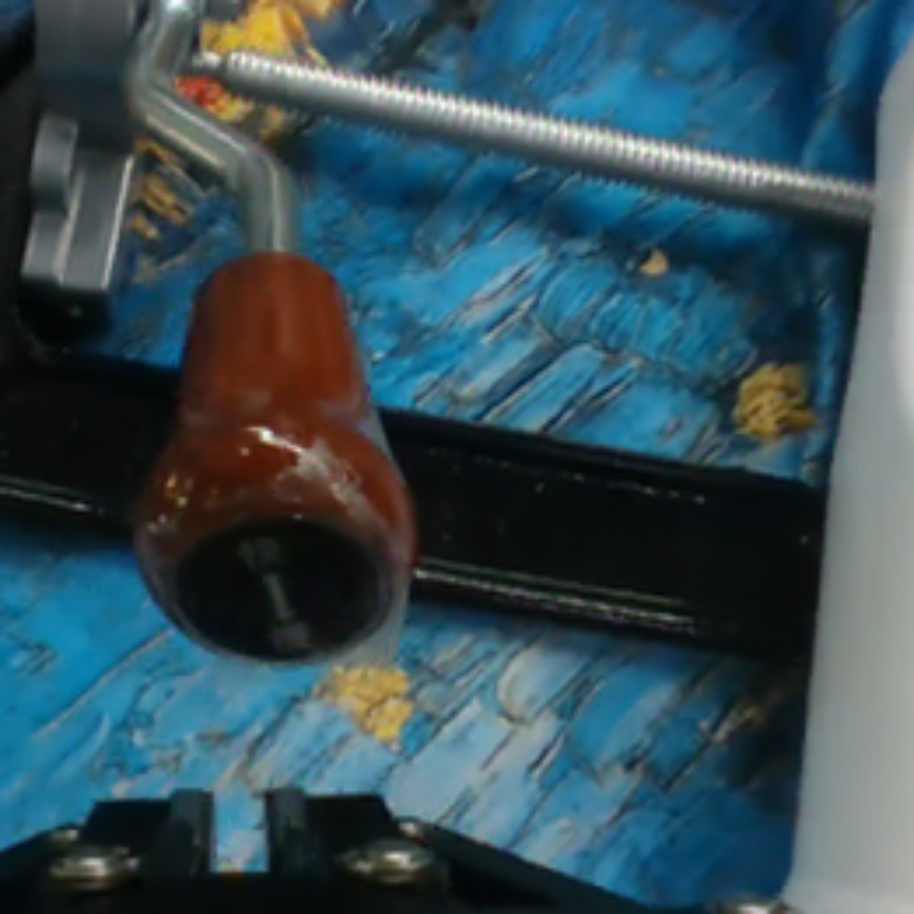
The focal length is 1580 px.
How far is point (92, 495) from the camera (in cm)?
38.7
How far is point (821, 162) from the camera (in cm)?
43.3
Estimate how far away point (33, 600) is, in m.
0.391
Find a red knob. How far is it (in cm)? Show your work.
Location: (278, 506)
Edges: (162, 458), (390, 458)
Span in the image = 390 - 162 = 228 px
True span: about 3.2 cm
Distance from the camera = focal length * true span / span in the image = 1580 * 3.2 / 228 = 22.2 cm
